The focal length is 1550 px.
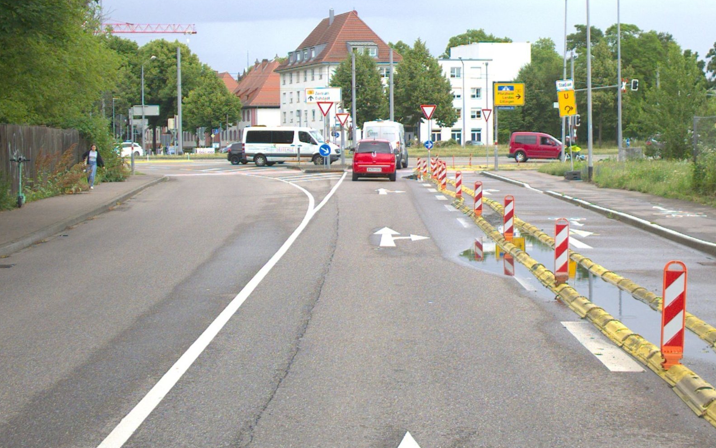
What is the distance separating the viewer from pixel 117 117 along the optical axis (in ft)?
205

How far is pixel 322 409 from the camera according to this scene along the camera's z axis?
27.8 ft

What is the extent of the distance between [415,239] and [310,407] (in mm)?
13534

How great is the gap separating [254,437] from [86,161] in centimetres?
4240

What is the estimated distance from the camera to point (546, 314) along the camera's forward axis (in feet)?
43.2

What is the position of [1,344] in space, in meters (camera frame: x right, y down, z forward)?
(-2.61, 0.88, 11.33)

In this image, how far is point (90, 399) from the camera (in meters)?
8.86

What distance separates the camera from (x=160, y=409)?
28.0ft

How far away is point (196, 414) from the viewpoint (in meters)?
8.37

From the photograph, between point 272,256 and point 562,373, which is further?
point 272,256

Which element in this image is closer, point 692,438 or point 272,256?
point 692,438

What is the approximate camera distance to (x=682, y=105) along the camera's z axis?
75.2 m

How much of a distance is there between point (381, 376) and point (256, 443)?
7.81ft

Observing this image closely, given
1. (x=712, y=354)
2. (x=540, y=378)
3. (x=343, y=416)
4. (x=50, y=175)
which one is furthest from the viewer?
(x=50, y=175)

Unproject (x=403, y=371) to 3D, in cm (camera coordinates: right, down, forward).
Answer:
(29, 93, 990)

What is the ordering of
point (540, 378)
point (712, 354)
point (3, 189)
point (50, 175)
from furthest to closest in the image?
point (50, 175) > point (3, 189) > point (712, 354) > point (540, 378)

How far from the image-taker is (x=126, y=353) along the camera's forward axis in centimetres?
1073

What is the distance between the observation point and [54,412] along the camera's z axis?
8481mm

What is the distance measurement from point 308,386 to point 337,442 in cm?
181

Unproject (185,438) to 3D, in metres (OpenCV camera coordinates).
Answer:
(-0.85, 1.05, 7.66)

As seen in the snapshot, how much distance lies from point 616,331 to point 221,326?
123 inches

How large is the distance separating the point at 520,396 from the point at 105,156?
4411cm

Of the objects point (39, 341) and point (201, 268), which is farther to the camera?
point (201, 268)
